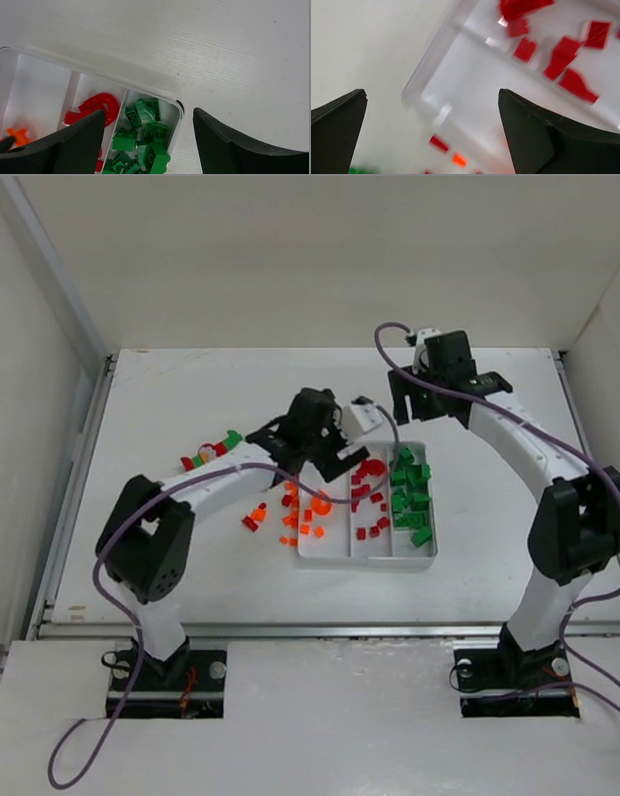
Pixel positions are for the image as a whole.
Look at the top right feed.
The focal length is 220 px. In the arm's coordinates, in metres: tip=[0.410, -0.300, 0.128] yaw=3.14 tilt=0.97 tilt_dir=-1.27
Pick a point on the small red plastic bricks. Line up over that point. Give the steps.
Small red plastic bricks: pixel (563, 57)
Spot straight below the gripper: (473, 84)
Error right in the picture ~ 0.088 m
Error up in the picture ~ 0.026 m
Picture right, in the arm's axes = (cos(yaw), sin(yaw)) = (cos(3.14), sin(3.14)) = (-1.000, 0.002)
Picture up, in the arm's axes = (-sin(yaw), cos(yaw)) = (-0.002, -1.000)
Move = error right * picture right + error up * picture up = 0.088 * (-1.000, 0.002) + 0.026 * (-0.002, -1.000) = (-0.088, -0.026) m
Goal = tip + move = (0.410, -0.300) + (-0.088, -0.026) = (0.322, -0.326) m
Distance to move = sqrt((-0.088)**2 + (-0.026)**2) = 0.092 m
Lined up before moving (within 0.02 m)? 0.092 >= 0.02, so no
